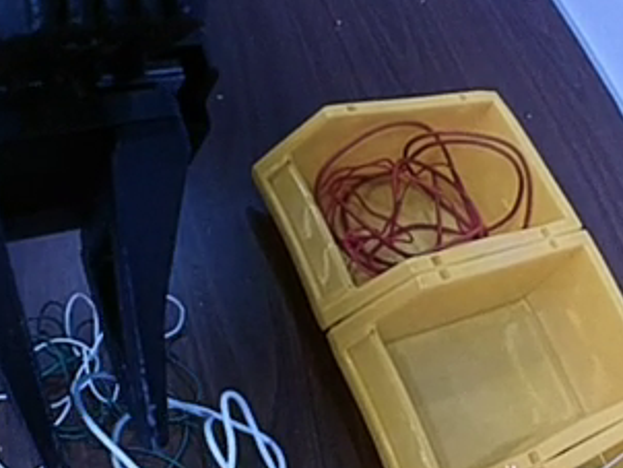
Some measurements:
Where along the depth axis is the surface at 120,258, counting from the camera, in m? approx. 0.162 metres
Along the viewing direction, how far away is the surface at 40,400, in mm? approx. 154 millimetres
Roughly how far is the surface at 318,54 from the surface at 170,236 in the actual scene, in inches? approx. 17.1 inches
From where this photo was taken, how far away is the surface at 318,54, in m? approx. 0.572 metres
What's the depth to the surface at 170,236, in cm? approx. 16.6 centimetres
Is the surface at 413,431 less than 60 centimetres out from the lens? yep
